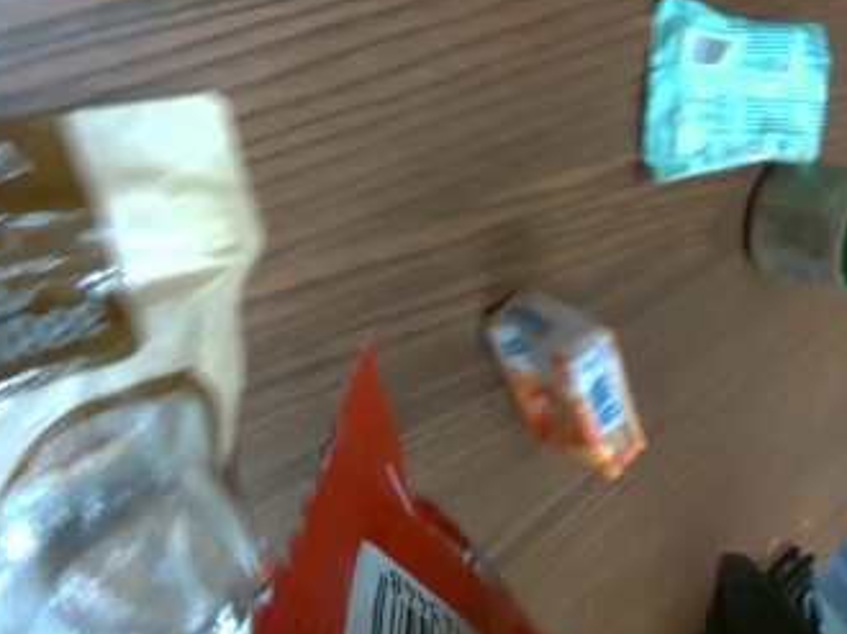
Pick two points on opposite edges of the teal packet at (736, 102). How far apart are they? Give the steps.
Actual size ≈ 6.9 cm
Edge pixels: (731, 166), (744, 18)
Size in pixels = √((744 − 731)² + (166 − 18)²) = 149 px
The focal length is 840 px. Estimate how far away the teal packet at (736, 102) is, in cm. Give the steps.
Depth = focal length × actual size ÷ size in pixels = 840 × 6.9 ÷ 149 = 38.9 cm
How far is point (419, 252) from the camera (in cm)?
31.5
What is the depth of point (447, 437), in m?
0.35
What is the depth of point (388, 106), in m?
0.29
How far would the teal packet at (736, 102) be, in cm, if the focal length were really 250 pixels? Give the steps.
Depth = focal length × actual size ÷ size in pixels = 250 × 6.9 ÷ 149 = 11.6 cm
